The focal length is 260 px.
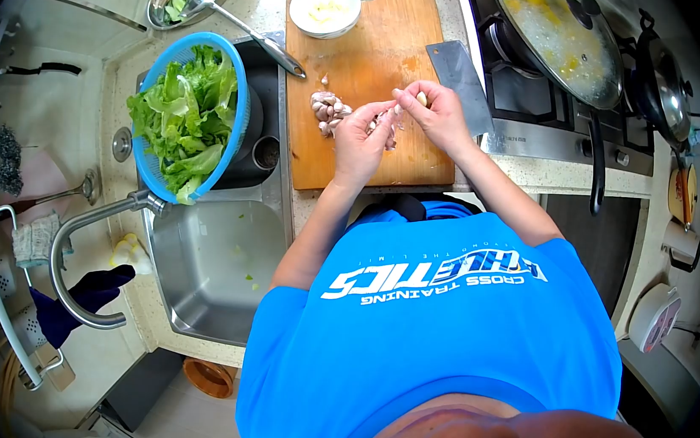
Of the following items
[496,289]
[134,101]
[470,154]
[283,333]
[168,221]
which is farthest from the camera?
[168,221]

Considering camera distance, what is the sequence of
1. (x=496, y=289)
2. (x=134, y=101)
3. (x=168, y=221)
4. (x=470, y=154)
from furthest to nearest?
(x=168, y=221) > (x=134, y=101) > (x=470, y=154) > (x=496, y=289)

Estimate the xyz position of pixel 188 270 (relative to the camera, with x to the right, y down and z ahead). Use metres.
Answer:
(-0.458, 0.147, 0.629)

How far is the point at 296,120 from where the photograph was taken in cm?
40.3

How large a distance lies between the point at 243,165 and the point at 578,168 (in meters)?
0.796

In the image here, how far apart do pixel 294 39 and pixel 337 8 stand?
9.4cm

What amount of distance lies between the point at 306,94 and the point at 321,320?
343 millimetres

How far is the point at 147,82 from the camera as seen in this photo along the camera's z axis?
1.177 ft

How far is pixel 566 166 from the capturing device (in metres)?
0.417

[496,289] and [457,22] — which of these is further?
[457,22]

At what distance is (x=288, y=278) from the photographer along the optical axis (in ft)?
1.173

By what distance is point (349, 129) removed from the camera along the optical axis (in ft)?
0.977

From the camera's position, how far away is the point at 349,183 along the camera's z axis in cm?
31.7

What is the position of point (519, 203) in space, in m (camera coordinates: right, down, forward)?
(0.220, -0.020, 0.287)

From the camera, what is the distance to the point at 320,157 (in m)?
0.418

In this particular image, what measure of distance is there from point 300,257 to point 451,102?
0.280 metres

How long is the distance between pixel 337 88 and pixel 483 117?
25.5cm

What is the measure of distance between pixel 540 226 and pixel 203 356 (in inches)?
31.35

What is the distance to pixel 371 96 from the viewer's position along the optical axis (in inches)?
15.38

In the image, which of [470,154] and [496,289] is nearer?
[496,289]

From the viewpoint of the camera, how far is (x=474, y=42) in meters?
0.362

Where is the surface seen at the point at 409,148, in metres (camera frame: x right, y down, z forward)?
(0.098, -0.114, 0.409)

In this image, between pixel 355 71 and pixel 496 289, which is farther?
pixel 355 71
